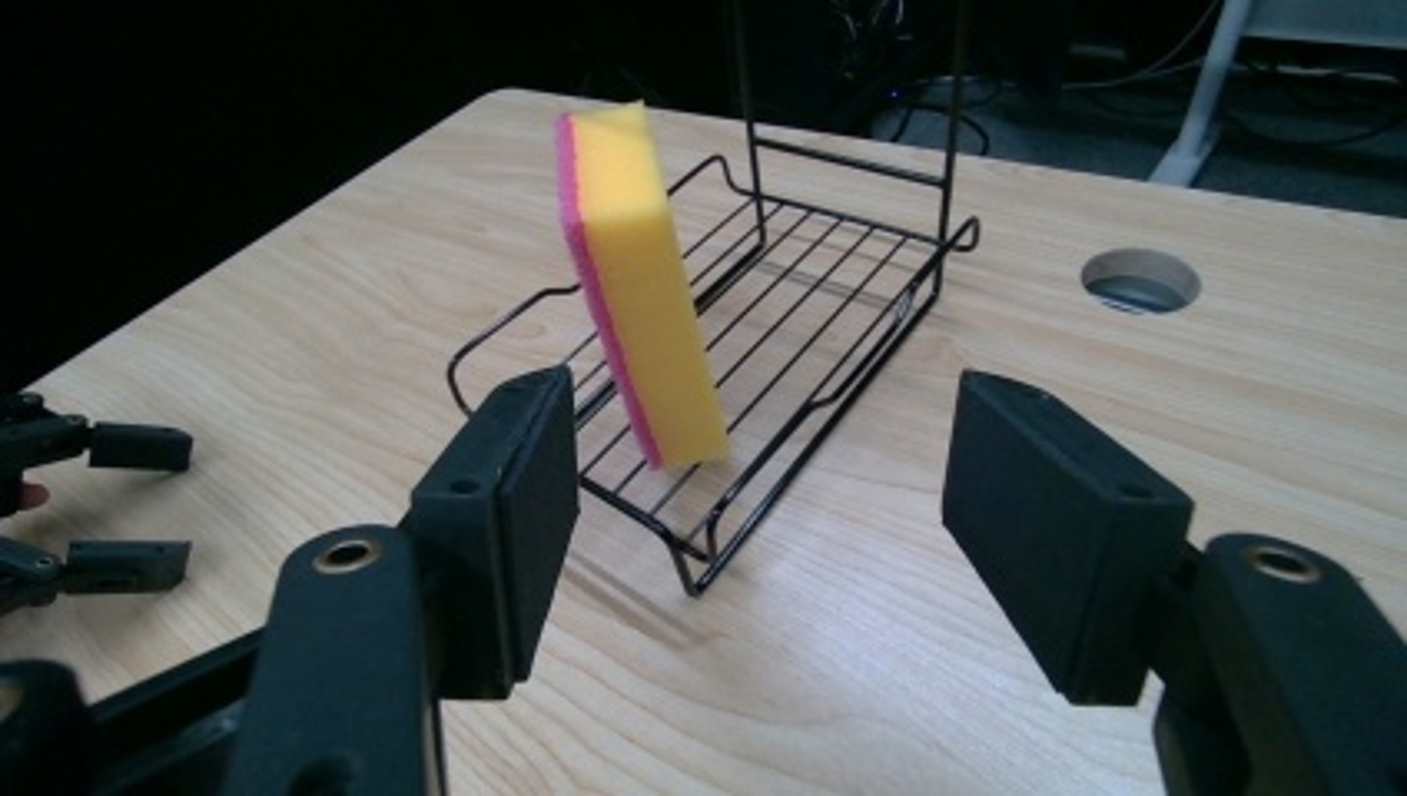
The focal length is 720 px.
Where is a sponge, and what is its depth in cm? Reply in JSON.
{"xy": [618, 220], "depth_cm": 19.0}
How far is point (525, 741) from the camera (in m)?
0.243
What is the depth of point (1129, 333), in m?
0.317
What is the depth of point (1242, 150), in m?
1.497
